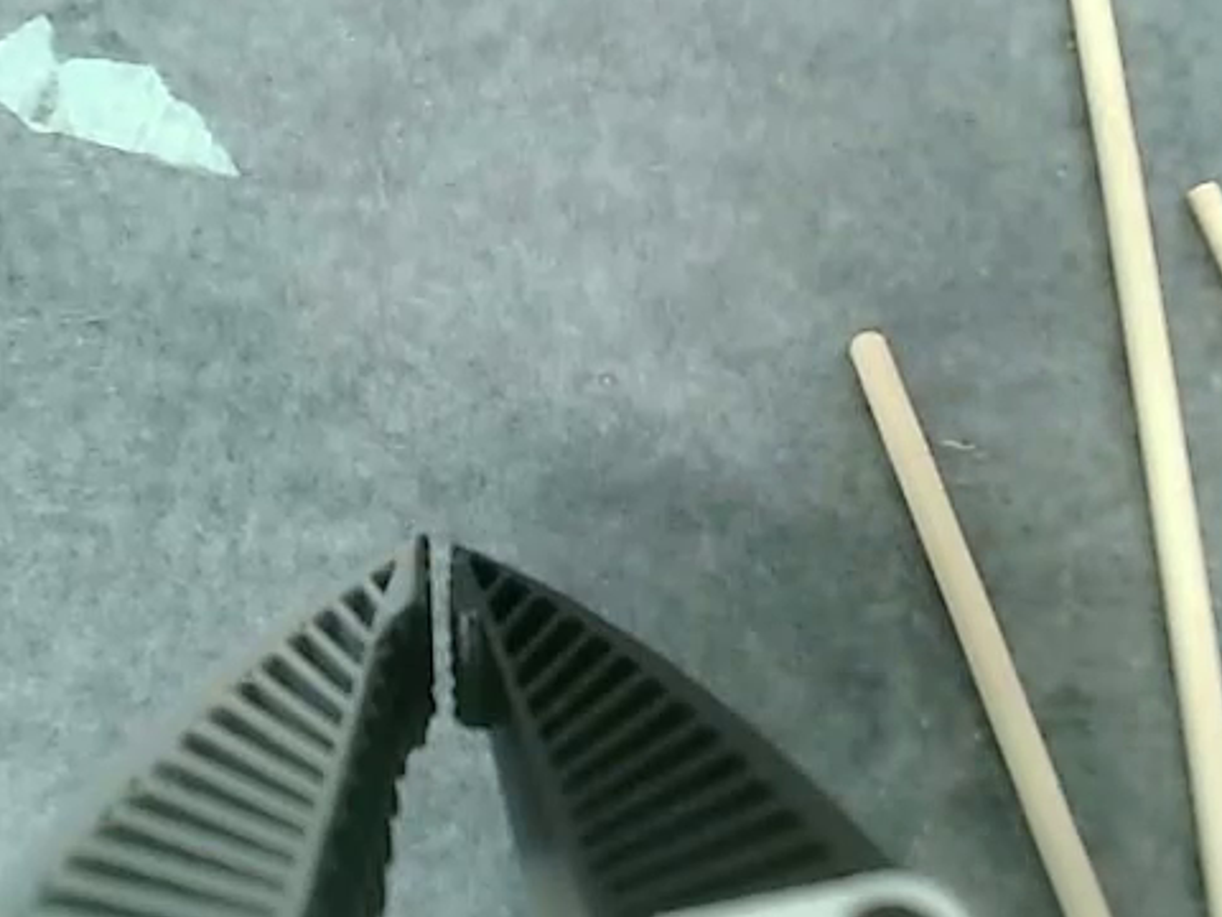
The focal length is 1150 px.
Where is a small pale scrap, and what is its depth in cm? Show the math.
Location: (98, 98)
Endpoints: (87, 142), (126, 62)
Size in the image = √((126 - 87)² + (142 - 62)²) = 89 px
Actual size ≈ 1.3 cm
Depth = focal length · actual size / size in the image = 1150 · 1.3 / 89 = 16.8 cm
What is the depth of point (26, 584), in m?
0.154
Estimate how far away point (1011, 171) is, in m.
0.168
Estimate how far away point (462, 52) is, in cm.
16.9
